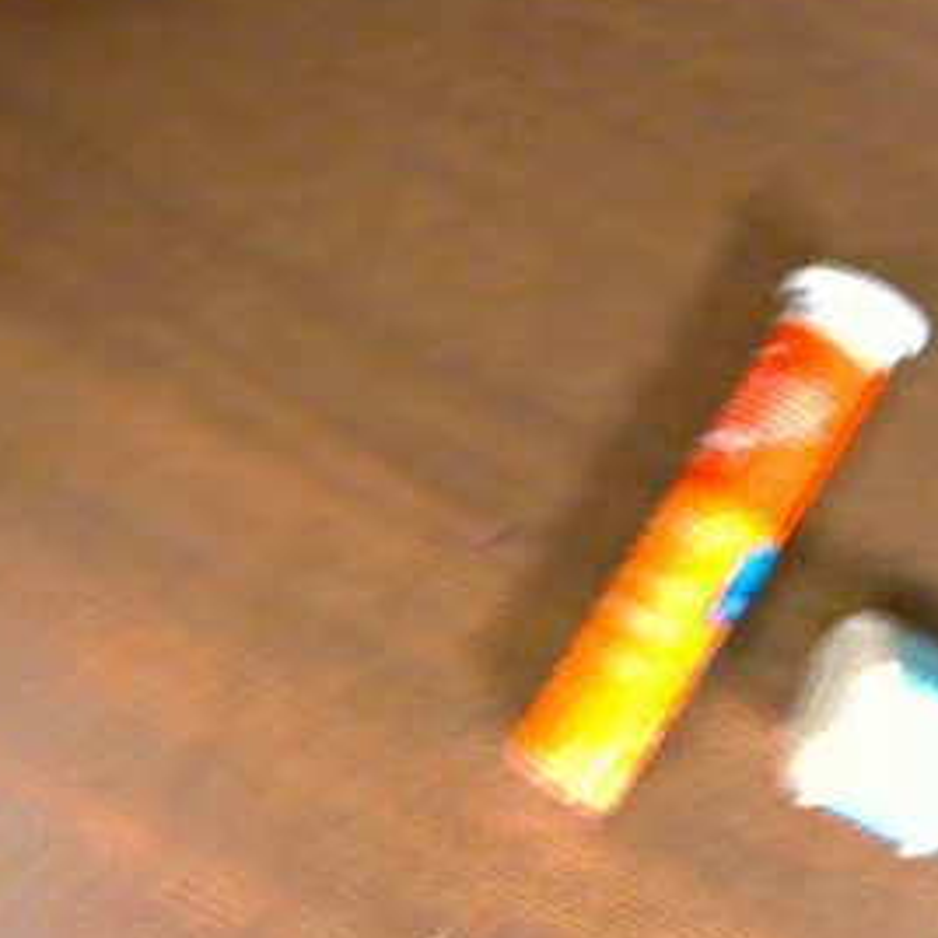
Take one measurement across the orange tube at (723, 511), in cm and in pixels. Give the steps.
Real size ≈ 14.1 cm
Edges: (543, 782), (877, 281)
Size in the image = √((877 - 543)² + (782 - 281)²) = 602 px
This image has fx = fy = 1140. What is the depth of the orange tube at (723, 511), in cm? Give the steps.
Distance from the camera = focal length · real size / size in the image = 1140 · 14.1 / 602 = 26.7 cm
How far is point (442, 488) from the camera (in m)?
0.294
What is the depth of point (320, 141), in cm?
31.9
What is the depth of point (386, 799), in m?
0.274
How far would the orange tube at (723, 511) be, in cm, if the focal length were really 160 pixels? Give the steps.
Distance from the camera = focal length · real size / size in the image = 160 · 14.1 / 602 = 3.7 cm
